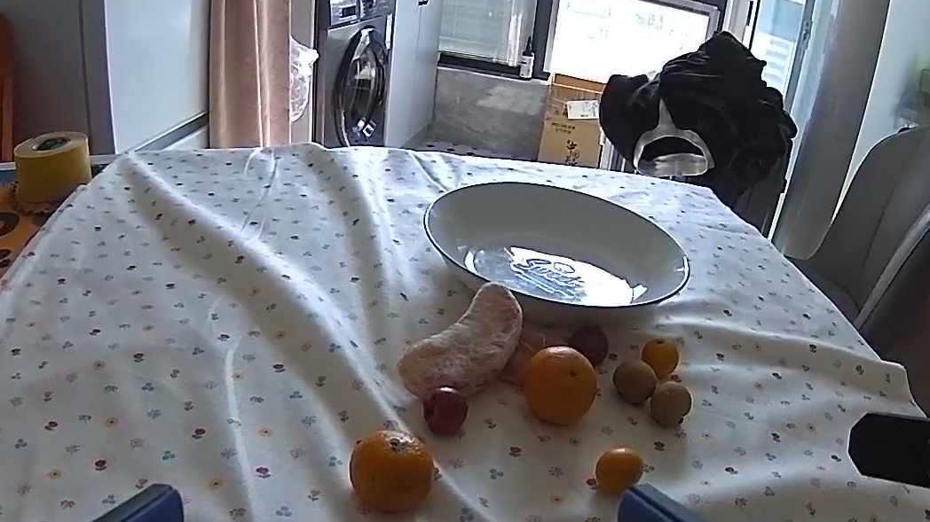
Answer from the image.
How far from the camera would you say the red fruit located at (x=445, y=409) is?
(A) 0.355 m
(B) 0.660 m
(A)

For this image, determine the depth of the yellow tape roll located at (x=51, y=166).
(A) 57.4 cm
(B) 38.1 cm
(A)

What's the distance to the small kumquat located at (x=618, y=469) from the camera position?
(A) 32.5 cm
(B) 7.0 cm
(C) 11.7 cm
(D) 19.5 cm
(A)

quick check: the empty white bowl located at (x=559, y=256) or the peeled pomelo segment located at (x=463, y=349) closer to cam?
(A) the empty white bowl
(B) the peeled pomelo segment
(B)

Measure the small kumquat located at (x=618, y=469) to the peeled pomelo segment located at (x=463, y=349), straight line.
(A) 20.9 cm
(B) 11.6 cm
(B)

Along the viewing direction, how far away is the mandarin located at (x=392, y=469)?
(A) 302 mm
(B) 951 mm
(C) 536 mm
(A)

